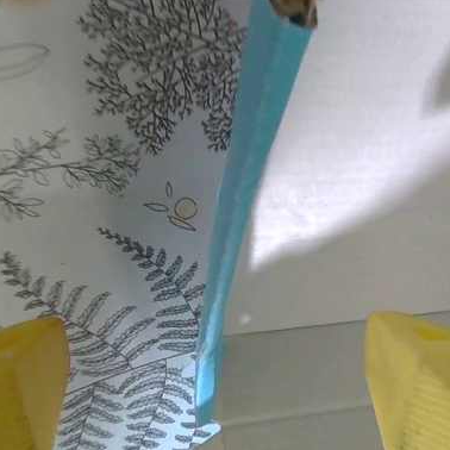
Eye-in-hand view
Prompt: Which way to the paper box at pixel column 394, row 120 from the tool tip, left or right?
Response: Right

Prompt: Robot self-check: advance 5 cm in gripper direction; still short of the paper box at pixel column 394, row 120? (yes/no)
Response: Yes

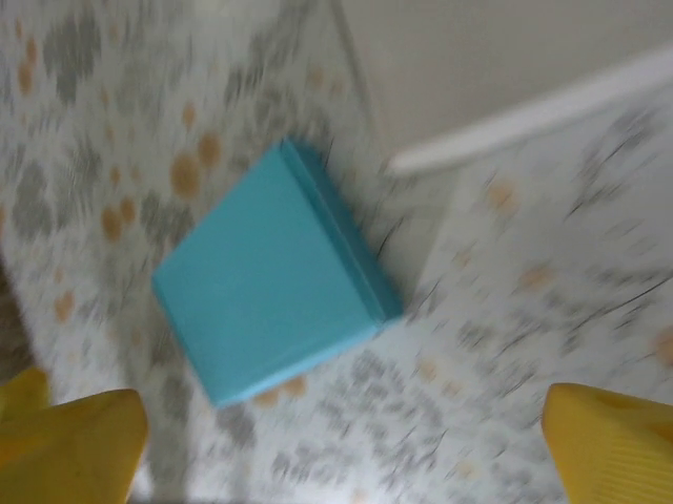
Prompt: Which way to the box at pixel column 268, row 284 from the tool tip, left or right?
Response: Left

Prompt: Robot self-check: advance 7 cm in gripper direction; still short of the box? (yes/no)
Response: Yes

